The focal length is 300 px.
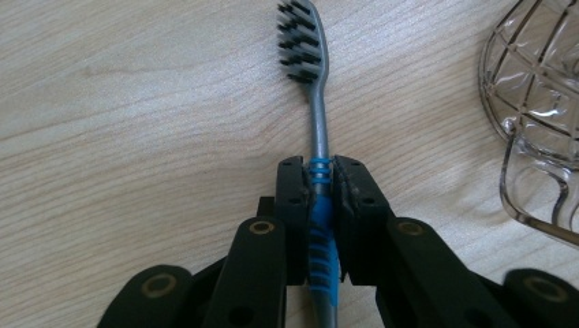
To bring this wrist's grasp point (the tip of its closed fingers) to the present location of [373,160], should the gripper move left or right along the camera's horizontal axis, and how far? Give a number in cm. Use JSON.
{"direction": "right", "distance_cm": 2.1}

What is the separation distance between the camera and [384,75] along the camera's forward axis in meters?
0.112

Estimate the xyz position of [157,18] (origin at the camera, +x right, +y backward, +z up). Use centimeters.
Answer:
(-5.0, -11.2, 5.6)

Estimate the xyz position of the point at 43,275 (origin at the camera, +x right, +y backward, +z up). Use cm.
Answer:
(-9.2, -11.0, -4.2)

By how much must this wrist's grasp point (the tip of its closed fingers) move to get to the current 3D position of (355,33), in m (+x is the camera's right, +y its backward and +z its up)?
(0.015, 0.000, 0.056)

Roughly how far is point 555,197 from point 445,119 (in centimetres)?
5.1

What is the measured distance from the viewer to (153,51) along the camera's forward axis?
0.368 ft

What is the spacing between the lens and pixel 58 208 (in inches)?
4.36

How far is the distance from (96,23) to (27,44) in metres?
0.027

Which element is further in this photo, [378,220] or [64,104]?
[64,104]

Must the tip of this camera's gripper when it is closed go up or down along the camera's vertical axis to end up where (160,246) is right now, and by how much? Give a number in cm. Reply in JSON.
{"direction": "down", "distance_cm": 2.5}

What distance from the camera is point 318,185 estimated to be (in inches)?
3.61

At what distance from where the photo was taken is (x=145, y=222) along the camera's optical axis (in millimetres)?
111

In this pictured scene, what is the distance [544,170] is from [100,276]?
16.9 centimetres

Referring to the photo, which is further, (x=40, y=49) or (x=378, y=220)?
(x=40, y=49)

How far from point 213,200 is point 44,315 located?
0.251 ft

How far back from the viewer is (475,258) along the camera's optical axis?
111 millimetres

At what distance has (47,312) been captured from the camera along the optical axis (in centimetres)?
11.0

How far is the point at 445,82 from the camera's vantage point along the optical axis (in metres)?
0.112

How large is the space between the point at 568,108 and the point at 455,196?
0.044m

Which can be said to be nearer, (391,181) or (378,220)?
(378,220)

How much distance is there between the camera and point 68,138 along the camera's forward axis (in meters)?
0.111

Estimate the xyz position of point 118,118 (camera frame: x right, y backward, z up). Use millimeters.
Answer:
(-65, -112, 17)

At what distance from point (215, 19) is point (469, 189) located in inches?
4.58

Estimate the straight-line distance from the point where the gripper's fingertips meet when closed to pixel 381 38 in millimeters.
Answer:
60
